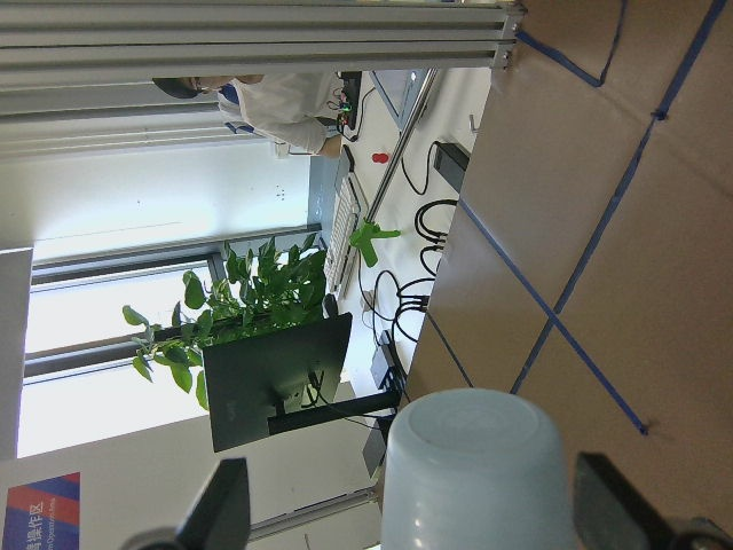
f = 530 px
Distance of the spot at (x=561, y=218) from camera < 320 mm? Answer in JSON. -> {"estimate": false}
distance camera the spot at (x=420, y=391)
(Unit: millimeters) Answer in JSON. -> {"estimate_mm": 1032}
Checking: how far is the spot at (x=422, y=473) from my camera right now, in millimeters? Answer in JSON. -> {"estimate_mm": 156}
How far back from the spot at (x=363, y=399) is the spot at (x=332, y=150) along the optical axis, in millimeters? Answer in JSON. -> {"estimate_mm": 425}
In this picture, how far from the camera is the spot at (x=77, y=518), in millimeters? Answer in JSON. -> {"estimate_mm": 2292}
The spot at (x=707, y=368) is how far from the camera, in millimeters? Answer in JSON. -> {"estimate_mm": 447}
How far from the spot at (x=420, y=391) is the spot at (x=77, y=518), in millimeters? Answer in JSON. -> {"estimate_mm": 2050}
Determine the distance from the spot at (x=422, y=473) to the spot at (x=363, y=399). (Unit: millimeters) Answer in JSON. -> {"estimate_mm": 1184}
